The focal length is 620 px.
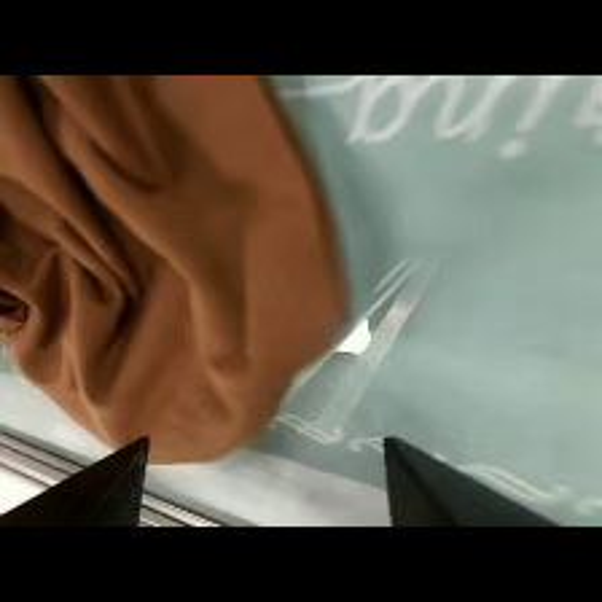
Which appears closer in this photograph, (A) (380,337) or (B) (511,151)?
(B) (511,151)

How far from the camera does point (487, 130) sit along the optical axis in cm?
14.0

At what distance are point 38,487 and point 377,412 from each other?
1.099 ft

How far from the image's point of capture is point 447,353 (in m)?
0.18

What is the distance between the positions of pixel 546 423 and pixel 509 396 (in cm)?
1.2

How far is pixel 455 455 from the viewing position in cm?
19.9

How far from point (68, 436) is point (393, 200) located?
0.28 m

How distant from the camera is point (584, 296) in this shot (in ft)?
0.48

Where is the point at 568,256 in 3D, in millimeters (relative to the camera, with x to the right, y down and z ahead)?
(72, -18, 144)

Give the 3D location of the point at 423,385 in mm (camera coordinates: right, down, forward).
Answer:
(50, 16, 191)

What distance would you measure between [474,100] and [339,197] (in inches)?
1.78

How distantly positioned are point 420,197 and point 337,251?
0.105 feet

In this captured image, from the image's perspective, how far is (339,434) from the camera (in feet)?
0.74

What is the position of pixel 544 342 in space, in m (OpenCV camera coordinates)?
(0.073, 0.002, 0.160)

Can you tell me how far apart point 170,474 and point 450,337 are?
193 mm

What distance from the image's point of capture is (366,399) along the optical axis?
20.9cm

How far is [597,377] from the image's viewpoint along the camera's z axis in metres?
0.16

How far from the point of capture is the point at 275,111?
0.17 metres

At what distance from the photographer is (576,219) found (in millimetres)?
139

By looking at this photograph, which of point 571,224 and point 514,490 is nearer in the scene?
point 571,224
